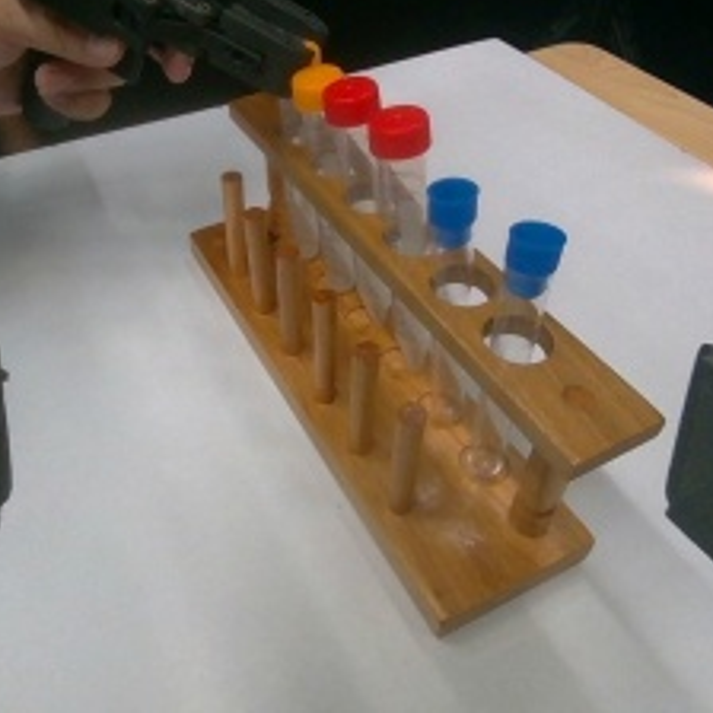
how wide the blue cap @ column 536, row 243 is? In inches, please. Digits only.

0.6

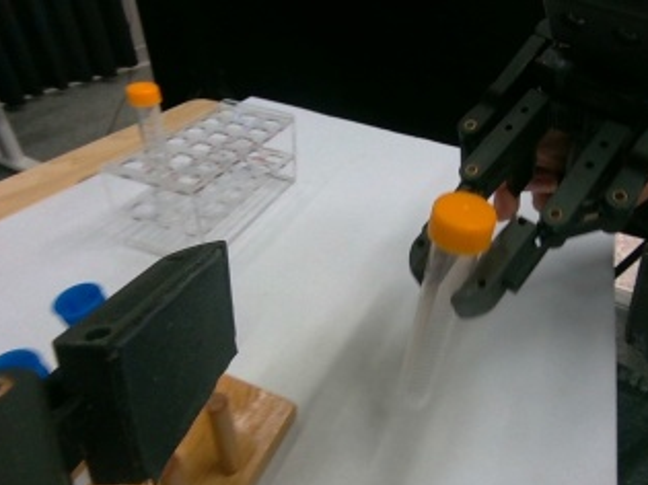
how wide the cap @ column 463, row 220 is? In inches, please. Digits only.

0.8

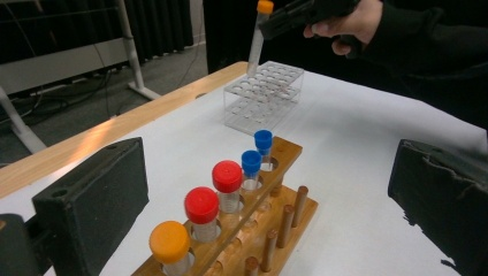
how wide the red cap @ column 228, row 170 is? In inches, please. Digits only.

0.8

